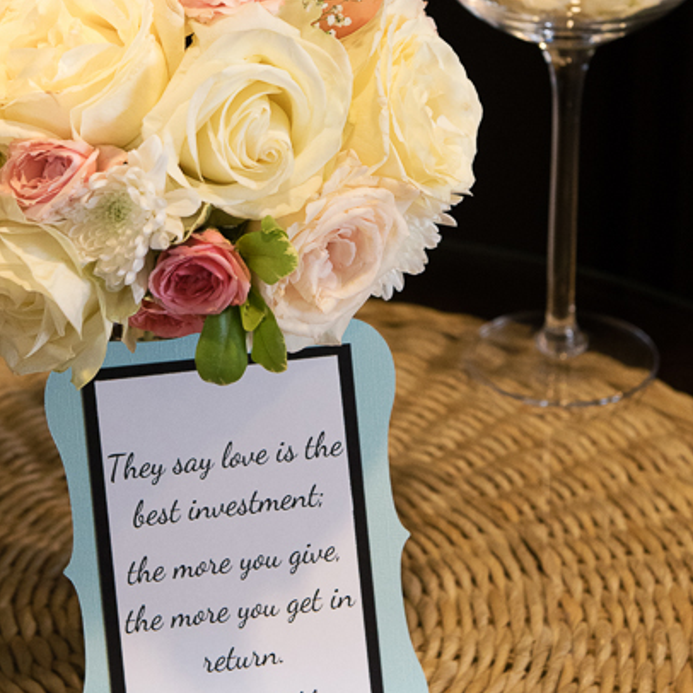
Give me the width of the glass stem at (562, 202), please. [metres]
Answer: That'd be about 0.013 meters.
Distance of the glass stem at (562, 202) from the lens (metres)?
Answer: 1.113 meters.
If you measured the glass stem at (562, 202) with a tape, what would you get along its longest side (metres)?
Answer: Estimated 0.150 meters.
